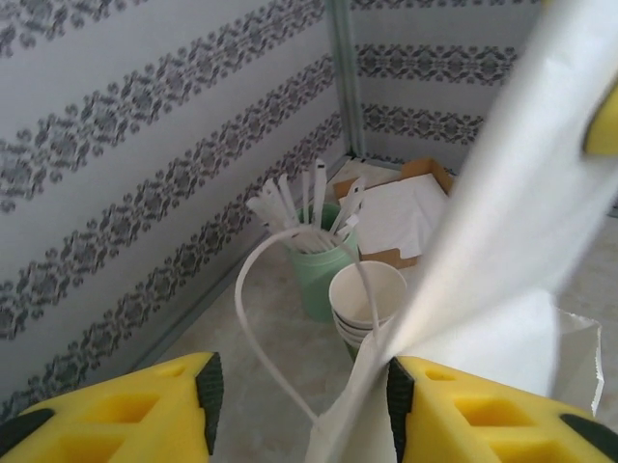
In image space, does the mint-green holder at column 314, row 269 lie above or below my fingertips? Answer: above
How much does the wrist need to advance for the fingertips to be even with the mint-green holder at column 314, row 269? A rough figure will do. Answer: 38 centimetres
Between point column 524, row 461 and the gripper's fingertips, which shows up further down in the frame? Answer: point column 524, row 461
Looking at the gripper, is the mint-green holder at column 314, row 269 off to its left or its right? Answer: right
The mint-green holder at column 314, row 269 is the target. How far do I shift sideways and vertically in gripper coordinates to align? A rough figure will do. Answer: 1 centimetre right and 20 centimetres down
